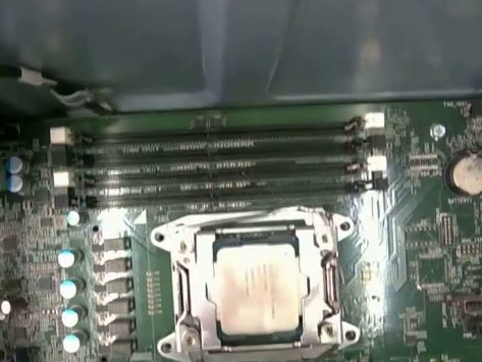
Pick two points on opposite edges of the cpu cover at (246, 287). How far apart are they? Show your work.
Real size ≈ 8.1 cm
Edges: (173, 292), (337, 281)
Size in the image = √((337 − 173)² + (292 − 281)²) = 164 px
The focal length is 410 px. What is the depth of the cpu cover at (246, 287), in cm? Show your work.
Depth = focal length × real size / size in the image = 410 × 8.1 / 164 = 20.2 cm
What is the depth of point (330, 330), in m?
0.202
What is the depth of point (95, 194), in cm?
19.9
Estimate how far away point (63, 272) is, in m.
0.202
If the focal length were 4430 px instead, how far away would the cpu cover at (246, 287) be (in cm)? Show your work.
Depth = focal length × real size / size in the image = 4430 × 8.1 / 164 = 218.8 cm
